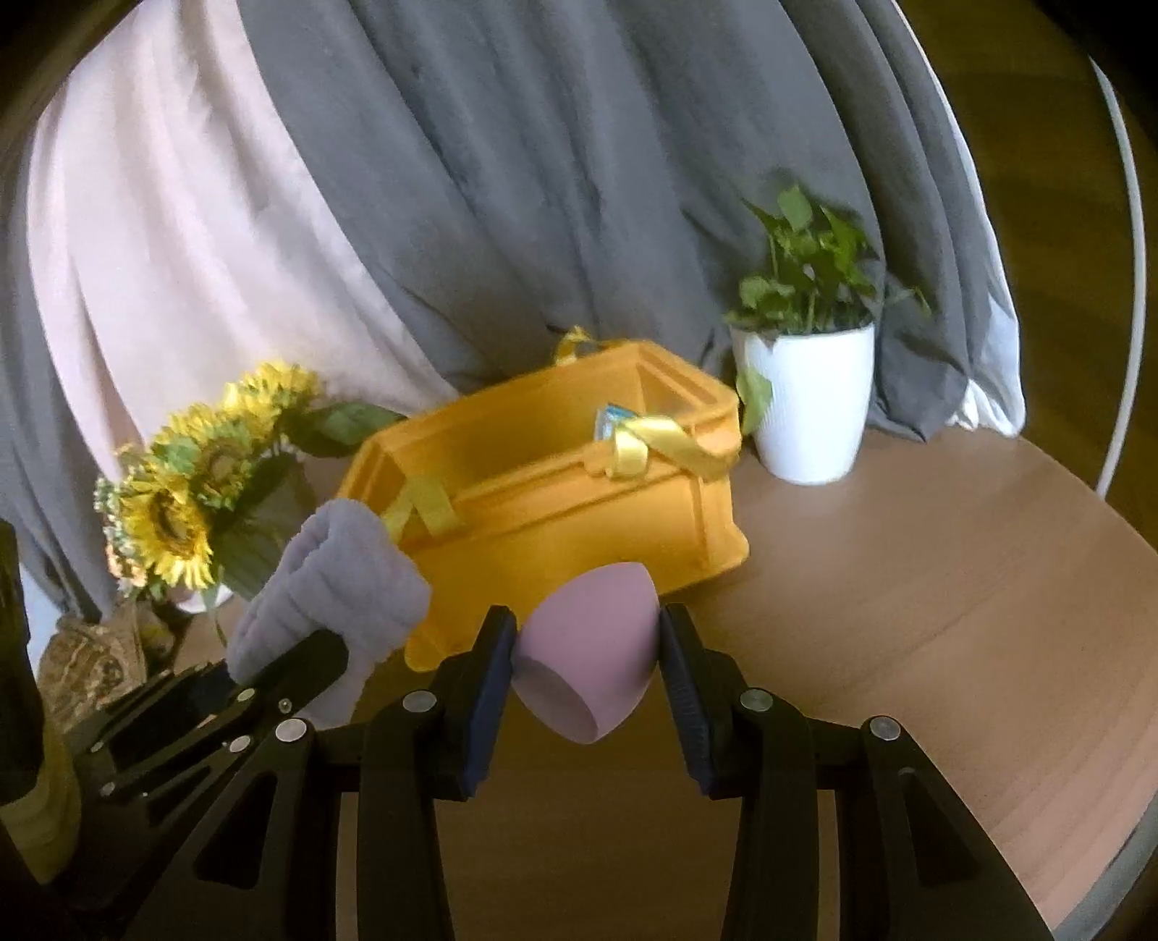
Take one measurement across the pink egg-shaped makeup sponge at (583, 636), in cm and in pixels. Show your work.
Real span ≈ 3.5 cm
Edge pixels: (544, 599), (644, 694)
Span in the image = sqrt((644 - 544)^2 + (694 - 599)^2) = 138 px
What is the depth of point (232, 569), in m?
0.299
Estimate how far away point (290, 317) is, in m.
0.352
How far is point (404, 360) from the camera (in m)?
0.455
